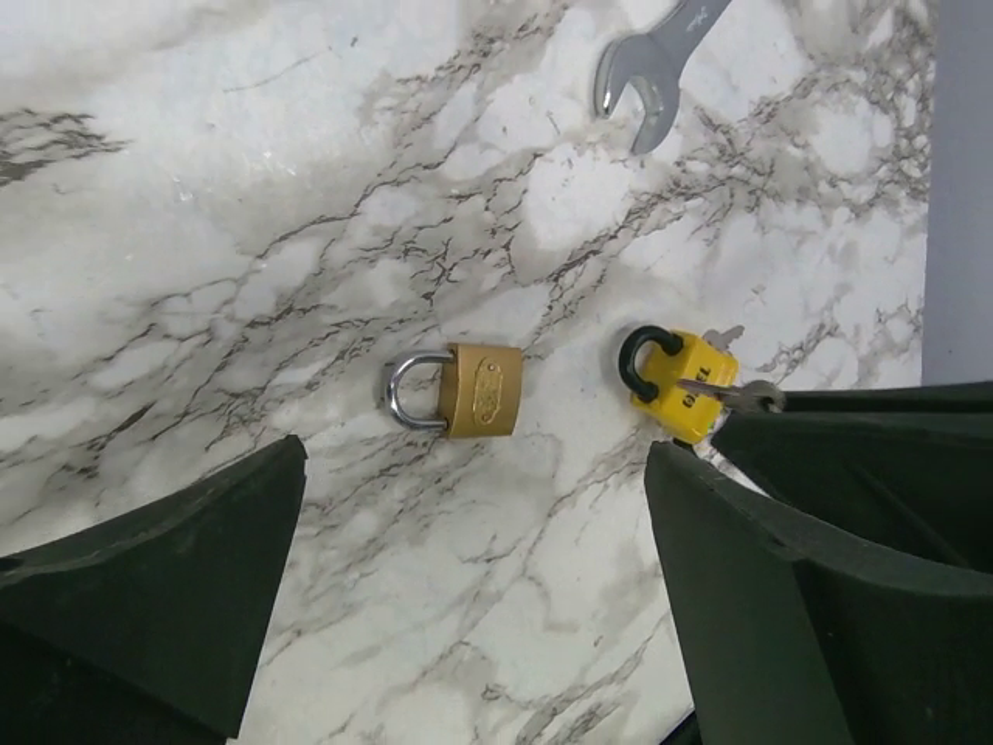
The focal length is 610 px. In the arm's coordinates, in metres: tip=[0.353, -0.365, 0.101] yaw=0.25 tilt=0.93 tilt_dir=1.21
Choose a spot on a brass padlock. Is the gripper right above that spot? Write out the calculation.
Brass padlock: at (481, 376)
Where the gripper would land: (337, 403)
Offset right in the picture ~ 0.053 m
Offset up in the picture ~ 0.006 m
Picture right, in the arm's axes = (cos(yaw), sin(yaw)) = (cos(0.25), sin(0.25)) = (0.969, 0.247)
Picture up, in the arm's axes = (-sin(yaw), cos(yaw)) = (-0.247, 0.969)
Move = offset right * picture right + offset up * picture up = 0.053 * (0.969, 0.247) + 0.006 * (-0.247, 0.969) = (0.050, 0.019) m
Goal = tip + move = (0.353, -0.365) + (0.050, 0.019) = (0.403, -0.346) m
Length of the move = sqrt(0.050**2 + 0.019**2) = 0.053 m
Lined up (within 0.02 m)? 0.053 >= 0.02, so no
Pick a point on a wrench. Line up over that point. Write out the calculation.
Wrench: at (649, 61)
Where the gripper would land: (337, 403)
Offset right in the picture ~ 0.145 m
Offset up in the picture ~ 0.140 m
Picture right, in the arm's axes = (cos(yaw), sin(yaw)) = (cos(0.25), sin(0.25)) = (0.969, 0.247)
Picture up, in the arm's axes = (-sin(yaw), cos(yaw)) = (-0.247, 0.969)
Move = offset right * picture right + offset up * picture up = 0.145 * (0.969, 0.247) + 0.140 * (-0.247, 0.969) = (0.106, 0.171) m
Goal = tip + move = (0.353, -0.365) + (0.106, 0.171) = (0.459, -0.194) m
Length of the move = sqrt(0.106**2 + 0.171**2) = 0.201 m
Lined up before the move (within 0.02 m)? 0.201 >= 0.02, so no
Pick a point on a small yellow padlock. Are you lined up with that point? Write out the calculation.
Small yellow padlock: at (680, 356)
Where the gripper would land: (337, 403)
Offset right in the picture ~ 0.165 m
Offset up in the picture ~ 0.007 m
Picture right, in the arm's axes = (cos(yaw), sin(yaw)) = (cos(0.25), sin(0.25)) = (0.969, 0.247)
Picture up, in the arm's axes = (-sin(yaw), cos(yaw)) = (-0.247, 0.969)
Move = offset right * picture right + offset up * picture up = 0.165 * (0.969, 0.247) + 0.007 * (-0.247, 0.969) = (0.158, 0.048) m
Goal = tip + move = (0.353, -0.365) + (0.158, 0.048) = (0.511, -0.317) m
Length of the move = sqrt(0.158**2 + 0.048**2) = 0.165 m
Lined up (within 0.02 m)? 0.165 >= 0.02, so no
